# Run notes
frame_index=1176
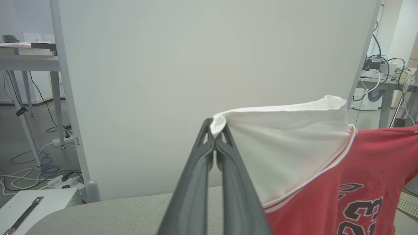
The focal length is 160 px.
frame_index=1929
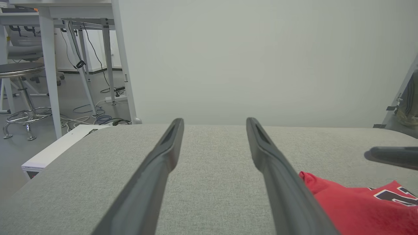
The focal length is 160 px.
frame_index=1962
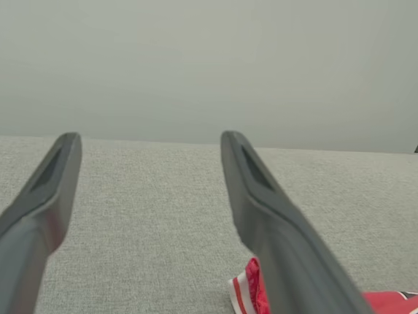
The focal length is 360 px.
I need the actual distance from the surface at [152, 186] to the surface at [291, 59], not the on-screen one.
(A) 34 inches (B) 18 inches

B

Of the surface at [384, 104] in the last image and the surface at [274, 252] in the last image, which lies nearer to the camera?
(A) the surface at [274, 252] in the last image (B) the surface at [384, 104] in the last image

A

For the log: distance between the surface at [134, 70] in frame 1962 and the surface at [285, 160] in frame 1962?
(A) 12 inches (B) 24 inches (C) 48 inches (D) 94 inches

A

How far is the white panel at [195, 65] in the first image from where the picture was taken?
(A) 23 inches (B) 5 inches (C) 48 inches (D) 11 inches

A

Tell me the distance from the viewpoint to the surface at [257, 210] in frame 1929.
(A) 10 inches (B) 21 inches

A

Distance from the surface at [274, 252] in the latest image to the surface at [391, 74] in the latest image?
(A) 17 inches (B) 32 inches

B

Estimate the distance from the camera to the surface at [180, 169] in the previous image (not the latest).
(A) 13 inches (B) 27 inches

A

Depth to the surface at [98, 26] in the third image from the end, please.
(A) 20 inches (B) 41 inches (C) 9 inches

A

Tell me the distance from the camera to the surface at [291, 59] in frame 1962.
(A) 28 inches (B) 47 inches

A

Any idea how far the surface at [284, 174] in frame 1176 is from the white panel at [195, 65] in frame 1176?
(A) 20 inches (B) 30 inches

A

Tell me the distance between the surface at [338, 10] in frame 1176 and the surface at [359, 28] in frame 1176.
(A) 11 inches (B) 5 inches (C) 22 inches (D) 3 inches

B

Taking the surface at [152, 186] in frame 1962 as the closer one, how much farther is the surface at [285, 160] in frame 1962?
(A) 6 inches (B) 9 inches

A

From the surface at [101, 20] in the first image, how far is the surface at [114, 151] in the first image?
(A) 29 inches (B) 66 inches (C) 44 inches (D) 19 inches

D

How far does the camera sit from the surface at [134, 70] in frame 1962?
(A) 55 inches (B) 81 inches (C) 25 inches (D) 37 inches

C

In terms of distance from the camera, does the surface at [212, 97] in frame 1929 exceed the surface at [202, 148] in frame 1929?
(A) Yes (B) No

A

